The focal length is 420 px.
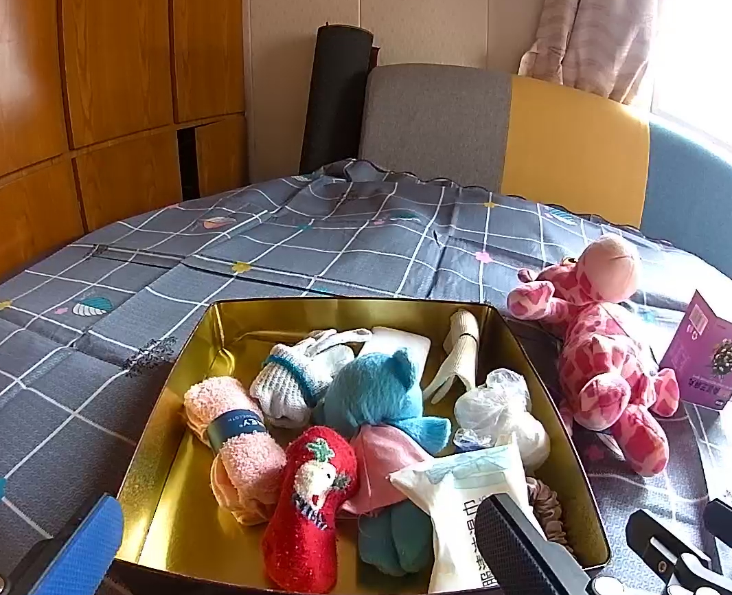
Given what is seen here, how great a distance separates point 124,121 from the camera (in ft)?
2.83

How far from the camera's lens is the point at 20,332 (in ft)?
1.30

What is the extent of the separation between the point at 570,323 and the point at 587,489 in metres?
0.22

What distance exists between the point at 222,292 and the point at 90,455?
0.28 metres

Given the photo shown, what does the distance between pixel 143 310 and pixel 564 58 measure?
1.21 meters

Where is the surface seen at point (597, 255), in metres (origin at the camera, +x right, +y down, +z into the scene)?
(0.249, -0.054, 0.405)

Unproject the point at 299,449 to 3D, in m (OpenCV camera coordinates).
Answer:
(-0.036, 0.082, 0.217)

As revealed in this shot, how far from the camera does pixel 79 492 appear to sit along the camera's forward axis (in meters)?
0.22

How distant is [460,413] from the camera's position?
11.27 inches

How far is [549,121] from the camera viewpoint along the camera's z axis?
0.92m

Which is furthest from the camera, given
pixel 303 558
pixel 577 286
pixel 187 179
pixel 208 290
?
pixel 187 179

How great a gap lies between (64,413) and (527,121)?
3.554 ft

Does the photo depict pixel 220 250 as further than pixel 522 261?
No

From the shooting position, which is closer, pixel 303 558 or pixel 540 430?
pixel 303 558

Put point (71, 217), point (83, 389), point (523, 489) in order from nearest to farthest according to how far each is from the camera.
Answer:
point (523, 489)
point (83, 389)
point (71, 217)

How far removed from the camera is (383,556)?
198 mm

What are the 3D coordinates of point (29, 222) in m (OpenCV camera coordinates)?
(-0.674, -0.192, 0.660)

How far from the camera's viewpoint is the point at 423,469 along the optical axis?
21.6 cm

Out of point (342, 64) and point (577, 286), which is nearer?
point (577, 286)

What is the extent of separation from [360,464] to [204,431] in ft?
0.37

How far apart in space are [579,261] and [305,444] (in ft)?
1.21

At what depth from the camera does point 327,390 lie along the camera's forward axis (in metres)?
0.31

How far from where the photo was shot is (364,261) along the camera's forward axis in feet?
1.92
